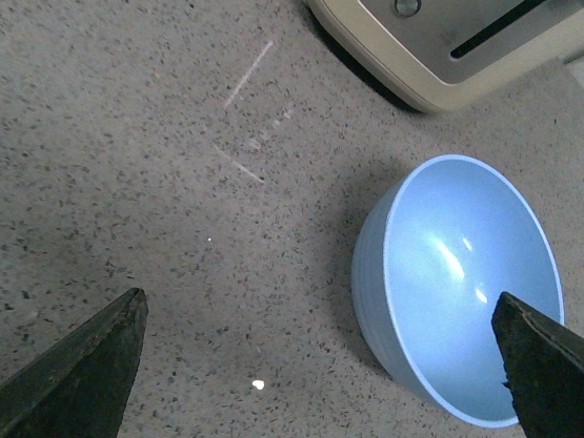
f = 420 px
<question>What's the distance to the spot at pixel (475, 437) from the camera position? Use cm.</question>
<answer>It's 26.0 centimeters away.</answer>
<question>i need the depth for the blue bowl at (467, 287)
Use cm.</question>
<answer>Depth: 27.5 centimeters.</answer>
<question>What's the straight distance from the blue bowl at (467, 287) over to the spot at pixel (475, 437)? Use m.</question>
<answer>Estimated: 0.093 meters.</answer>
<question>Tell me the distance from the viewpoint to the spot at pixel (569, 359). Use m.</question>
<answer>Somewhere near 0.078 meters.</answer>
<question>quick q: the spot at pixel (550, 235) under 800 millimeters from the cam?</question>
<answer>yep</answer>
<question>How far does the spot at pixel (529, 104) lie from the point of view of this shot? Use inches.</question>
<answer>It's 16.4 inches away.</answer>
